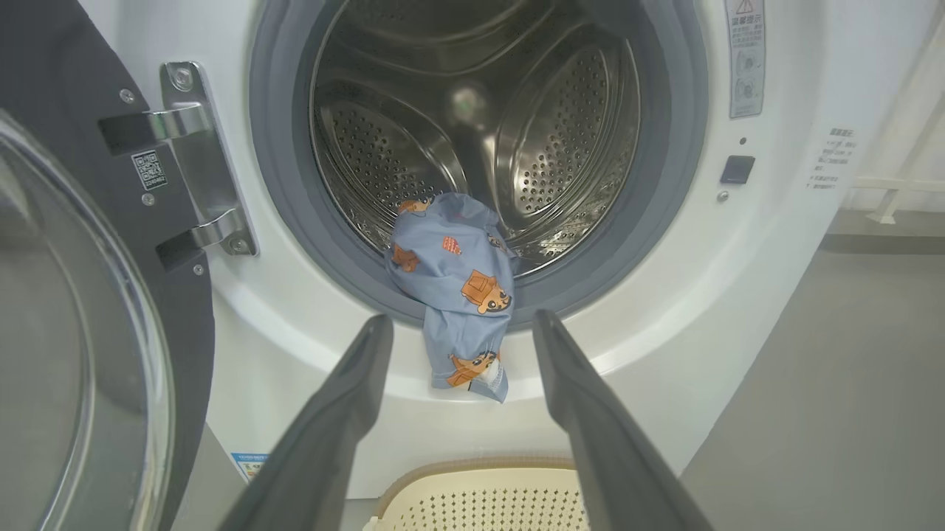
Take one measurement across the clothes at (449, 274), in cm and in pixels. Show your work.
Actual span ≈ 21.6 cm
Endpoints: (447, 388), (451, 192)
Apparent span = sqrt((451 - 447)^2 + (388 - 192)^2) = 196 px
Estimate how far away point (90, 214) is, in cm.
11.8
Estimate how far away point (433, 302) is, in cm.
33.2
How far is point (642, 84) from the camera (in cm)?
27.1
